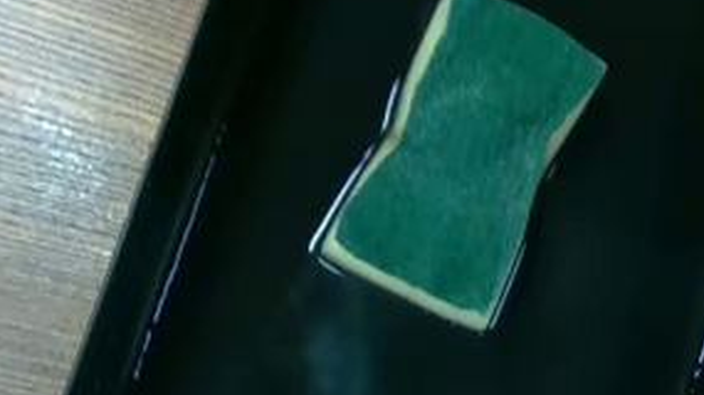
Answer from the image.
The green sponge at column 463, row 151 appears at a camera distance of 23.0 centimeters.
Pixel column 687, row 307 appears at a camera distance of 25.2 centimeters.
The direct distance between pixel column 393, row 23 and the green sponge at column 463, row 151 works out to 5.6 centimeters.
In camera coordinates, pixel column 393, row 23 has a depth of 26.3 centimeters.
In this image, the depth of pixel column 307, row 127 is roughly 25.9 centimeters.
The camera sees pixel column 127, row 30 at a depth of 26.6 centimeters.
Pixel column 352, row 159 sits 25.8 centimeters from the camera.
